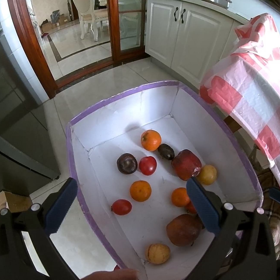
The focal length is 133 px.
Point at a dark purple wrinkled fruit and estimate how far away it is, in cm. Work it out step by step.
Position in the image: (127, 163)
Opposite edges: (123, 154), (131, 173)
Size in pixels = sqrt((131 - 123)^2 + (173 - 154)^2) = 21 px
Physical size: about 4.2 cm
Depth = focal length * physical size / size in pixels = 133 * 4.2 / 21 = 26.6 cm
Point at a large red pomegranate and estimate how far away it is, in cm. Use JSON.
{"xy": [186, 164], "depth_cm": 23.4}
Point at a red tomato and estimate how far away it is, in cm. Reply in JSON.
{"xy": [147, 165], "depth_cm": 25.5}
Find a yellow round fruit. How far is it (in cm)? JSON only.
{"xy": [208, 174], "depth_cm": 23.5}
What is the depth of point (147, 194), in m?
0.23
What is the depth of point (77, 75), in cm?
114.0
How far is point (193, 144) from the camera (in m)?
0.30
